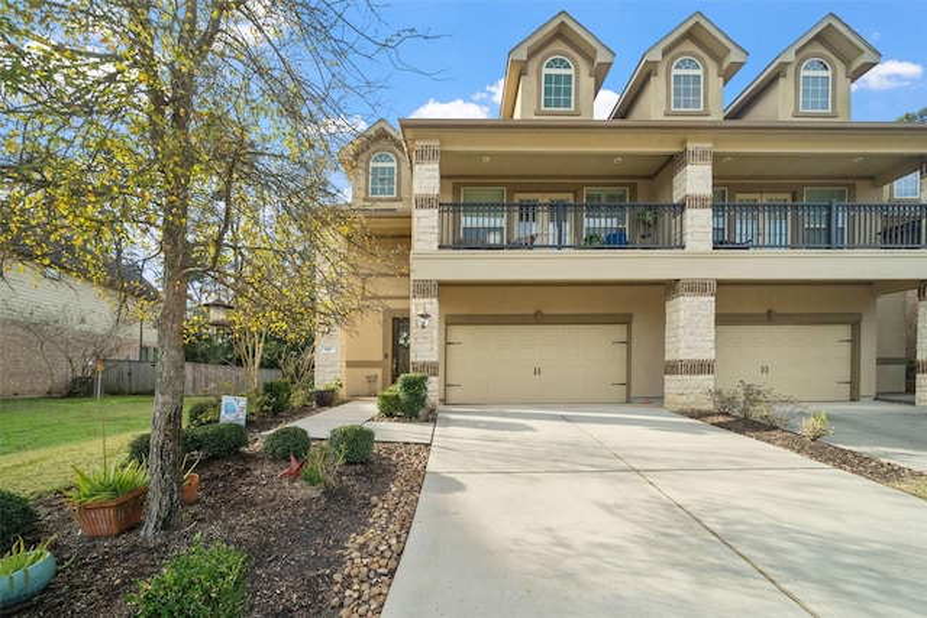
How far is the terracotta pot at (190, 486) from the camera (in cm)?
418.8
